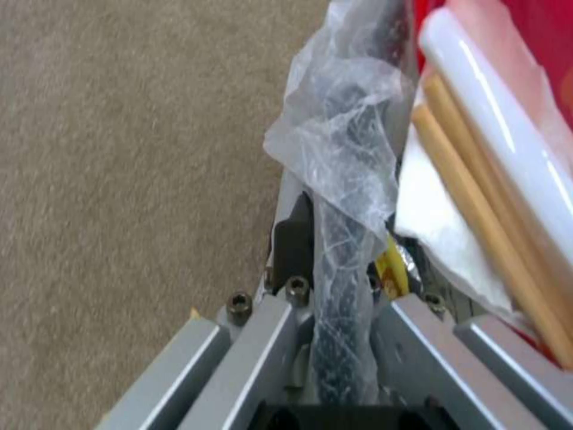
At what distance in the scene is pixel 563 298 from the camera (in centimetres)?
8.9

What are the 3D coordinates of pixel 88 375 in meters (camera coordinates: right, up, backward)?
(-0.183, -0.110, -0.266)

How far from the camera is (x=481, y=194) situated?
0.097 m

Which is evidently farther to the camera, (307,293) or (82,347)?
(82,347)

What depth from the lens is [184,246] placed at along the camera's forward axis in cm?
31.1

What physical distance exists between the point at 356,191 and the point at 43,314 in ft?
0.988

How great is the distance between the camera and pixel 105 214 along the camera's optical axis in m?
0.292

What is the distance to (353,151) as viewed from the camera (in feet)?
0.372

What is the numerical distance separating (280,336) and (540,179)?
0.084 m

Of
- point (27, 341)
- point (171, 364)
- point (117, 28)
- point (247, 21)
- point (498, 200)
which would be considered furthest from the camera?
point (247, 21)

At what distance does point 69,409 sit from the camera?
25.8 cm

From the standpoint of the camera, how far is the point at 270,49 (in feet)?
1.253

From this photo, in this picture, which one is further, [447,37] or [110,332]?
[110,332]

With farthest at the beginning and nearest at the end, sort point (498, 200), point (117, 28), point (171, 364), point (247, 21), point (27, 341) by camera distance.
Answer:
point (247, 21) → point (117, 28) → point (27, 341) → point (498, 200) → point (171, 364)

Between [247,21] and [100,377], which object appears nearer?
[100,377]

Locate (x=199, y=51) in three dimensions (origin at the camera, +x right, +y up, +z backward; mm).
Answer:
(-105, 152, -352)

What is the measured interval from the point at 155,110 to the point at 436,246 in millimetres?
314

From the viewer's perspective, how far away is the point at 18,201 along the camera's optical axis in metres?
0.270

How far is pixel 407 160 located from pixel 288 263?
0.182ft

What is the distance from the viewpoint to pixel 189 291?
0.999 ft

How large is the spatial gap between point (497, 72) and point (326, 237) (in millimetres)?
71

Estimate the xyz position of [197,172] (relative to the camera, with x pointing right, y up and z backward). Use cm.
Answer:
(-9.9, 3.8, -32.9)
